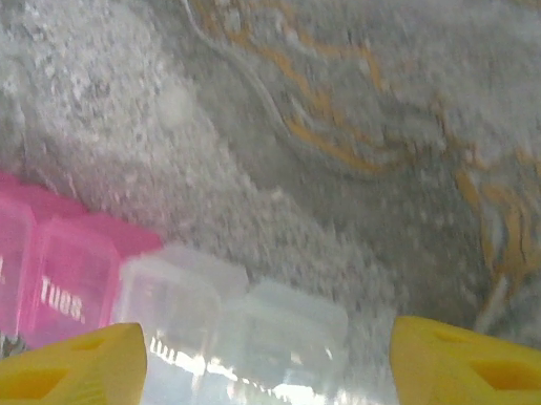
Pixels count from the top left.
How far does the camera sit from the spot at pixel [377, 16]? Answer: 9.8cm.
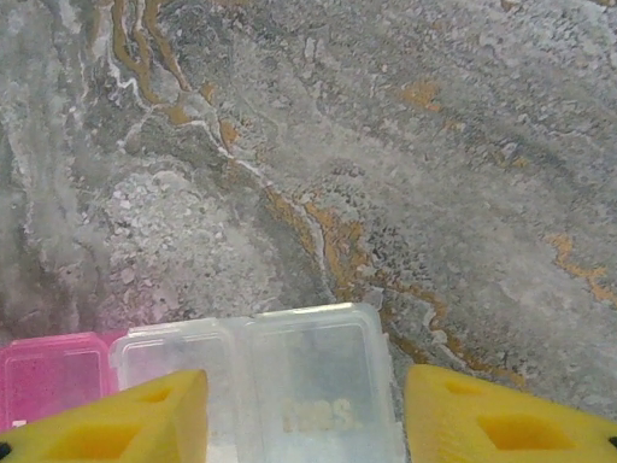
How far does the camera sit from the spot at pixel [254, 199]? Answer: 11.8cm.
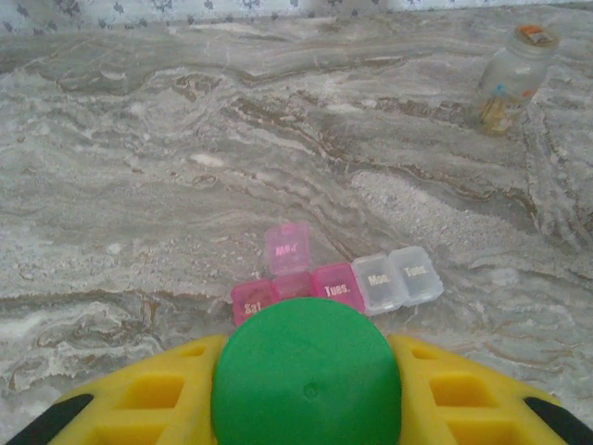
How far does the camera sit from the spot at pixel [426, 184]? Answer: 33.5cm.
